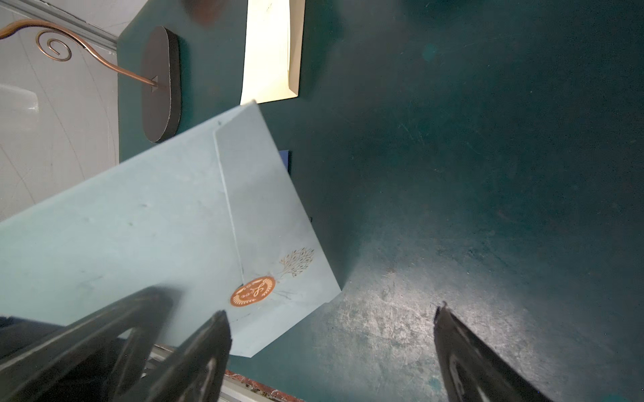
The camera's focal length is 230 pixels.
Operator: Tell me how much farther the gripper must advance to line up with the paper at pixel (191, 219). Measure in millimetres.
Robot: 25 mm
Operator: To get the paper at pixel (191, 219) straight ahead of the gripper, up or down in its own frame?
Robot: Up
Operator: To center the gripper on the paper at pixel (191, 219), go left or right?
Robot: Left
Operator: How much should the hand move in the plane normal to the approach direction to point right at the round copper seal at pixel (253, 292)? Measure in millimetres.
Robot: 53 mm left; 40 mm down
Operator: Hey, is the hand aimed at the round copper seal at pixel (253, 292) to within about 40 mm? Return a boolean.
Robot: False
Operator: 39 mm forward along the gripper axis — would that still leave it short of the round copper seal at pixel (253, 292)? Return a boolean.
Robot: True
